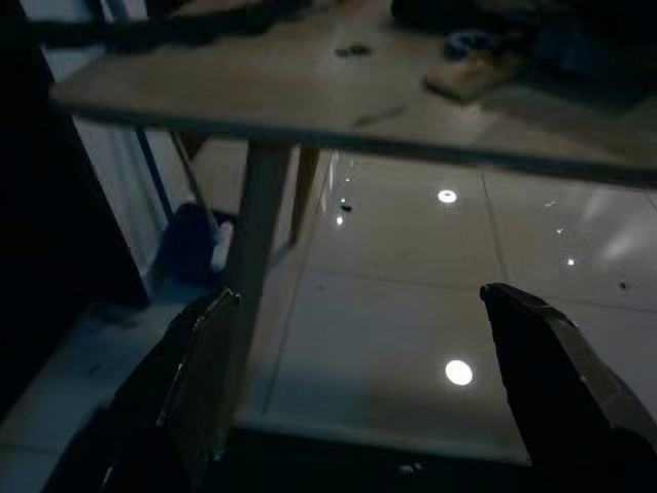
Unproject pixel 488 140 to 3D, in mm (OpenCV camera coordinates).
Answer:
(118, -78, 310)

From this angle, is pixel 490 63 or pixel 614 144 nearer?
pixel 614 144

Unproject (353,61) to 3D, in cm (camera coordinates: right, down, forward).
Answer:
(2.4, -17.2, 39.5)

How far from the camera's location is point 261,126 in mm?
318

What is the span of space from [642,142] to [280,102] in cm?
27.5

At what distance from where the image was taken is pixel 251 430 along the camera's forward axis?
2.722 feet

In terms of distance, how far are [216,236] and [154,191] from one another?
176mm

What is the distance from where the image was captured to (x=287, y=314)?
102.3cm

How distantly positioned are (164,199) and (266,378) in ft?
1.568

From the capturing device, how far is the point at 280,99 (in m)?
0.342

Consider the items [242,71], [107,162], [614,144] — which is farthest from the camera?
[107,162]

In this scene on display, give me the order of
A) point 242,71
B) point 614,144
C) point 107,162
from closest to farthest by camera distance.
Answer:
point 614,144 → point 242,71 → point 107,162

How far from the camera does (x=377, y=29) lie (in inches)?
17.71

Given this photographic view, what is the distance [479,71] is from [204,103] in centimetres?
23.8

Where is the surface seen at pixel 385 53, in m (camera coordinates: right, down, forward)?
(0.055, -0.187, 0.409)

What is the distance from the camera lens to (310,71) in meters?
0.379

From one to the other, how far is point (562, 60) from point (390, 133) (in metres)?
0.171

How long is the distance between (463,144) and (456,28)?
0.199 m

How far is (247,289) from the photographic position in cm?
52.0

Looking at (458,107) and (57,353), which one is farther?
(57,353)

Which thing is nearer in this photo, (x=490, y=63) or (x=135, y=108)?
(x=135, y=108)

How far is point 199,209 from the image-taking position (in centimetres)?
109.0

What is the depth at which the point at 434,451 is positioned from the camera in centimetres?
82.1
